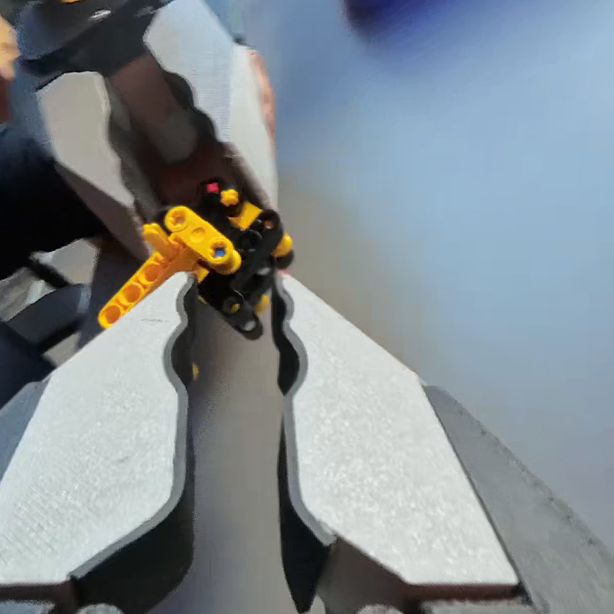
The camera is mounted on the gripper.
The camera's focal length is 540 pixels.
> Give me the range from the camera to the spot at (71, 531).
6.5 cm, roughly.
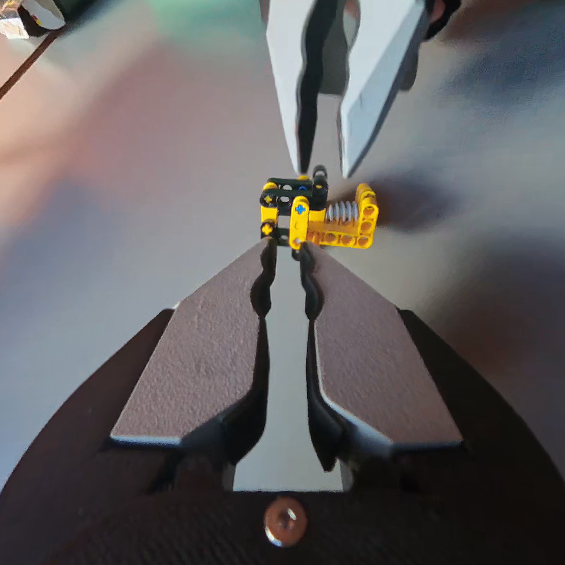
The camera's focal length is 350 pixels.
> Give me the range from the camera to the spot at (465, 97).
21.2 cm, roughly.
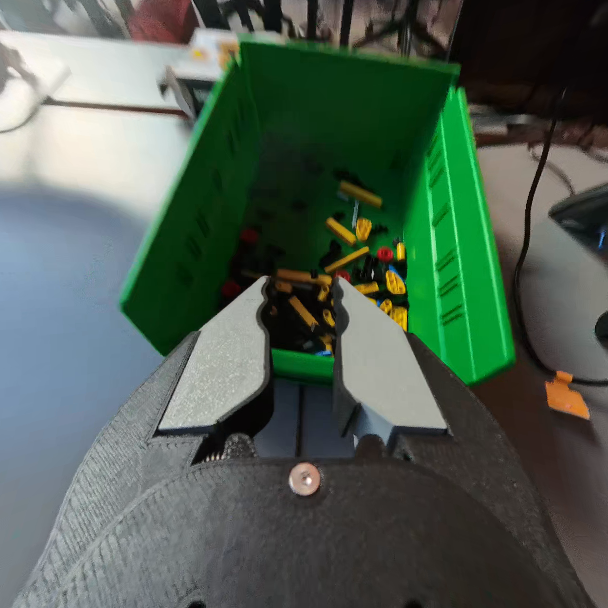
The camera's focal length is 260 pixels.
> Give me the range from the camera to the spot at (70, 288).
24.1 cm, roughly.
